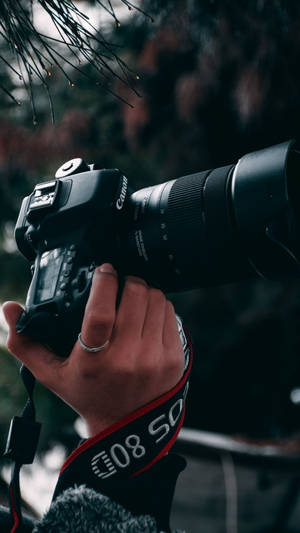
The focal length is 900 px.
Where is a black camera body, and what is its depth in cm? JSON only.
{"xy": [67, 247], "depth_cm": 59.2}
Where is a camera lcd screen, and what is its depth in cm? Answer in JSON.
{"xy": [48, 274], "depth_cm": 59.5}
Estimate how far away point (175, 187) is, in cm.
61.4
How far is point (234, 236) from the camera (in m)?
0.57
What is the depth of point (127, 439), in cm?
55.1
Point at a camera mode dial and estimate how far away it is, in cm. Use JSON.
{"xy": [71, 168], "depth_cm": 63.7}
